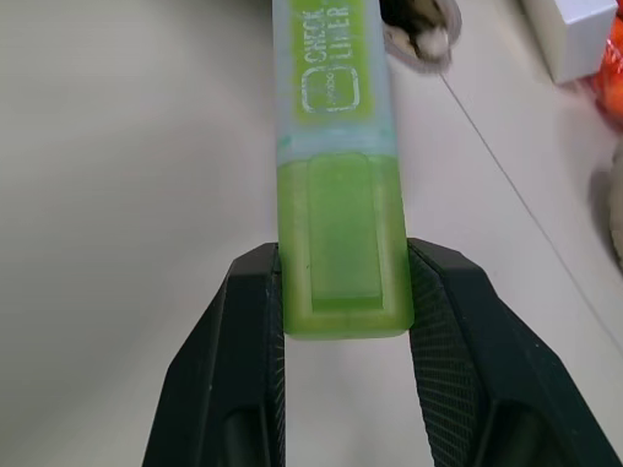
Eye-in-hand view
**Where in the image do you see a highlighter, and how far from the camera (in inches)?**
[332, 170], 4 inches

